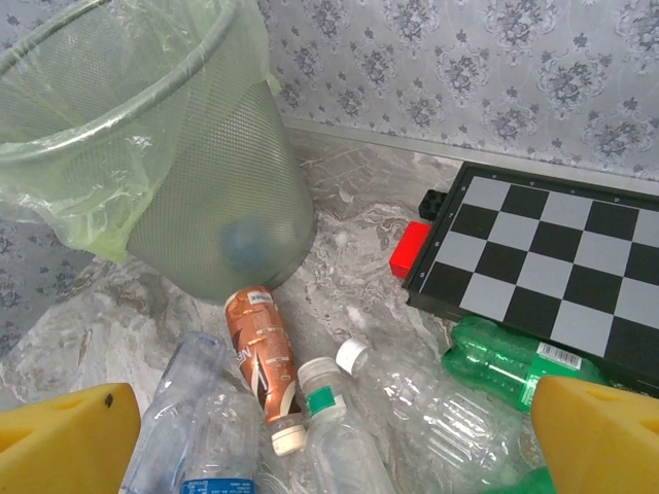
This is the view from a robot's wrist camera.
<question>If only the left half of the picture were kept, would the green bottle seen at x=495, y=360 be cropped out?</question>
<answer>yes</answer>
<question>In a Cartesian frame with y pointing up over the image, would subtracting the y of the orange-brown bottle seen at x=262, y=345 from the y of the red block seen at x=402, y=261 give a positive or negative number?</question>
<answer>positive</answer>
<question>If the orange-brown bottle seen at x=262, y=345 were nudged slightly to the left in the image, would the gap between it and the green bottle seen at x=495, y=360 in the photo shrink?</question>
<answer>no</answer>
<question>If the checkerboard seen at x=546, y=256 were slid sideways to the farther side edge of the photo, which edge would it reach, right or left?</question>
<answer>left</answer>
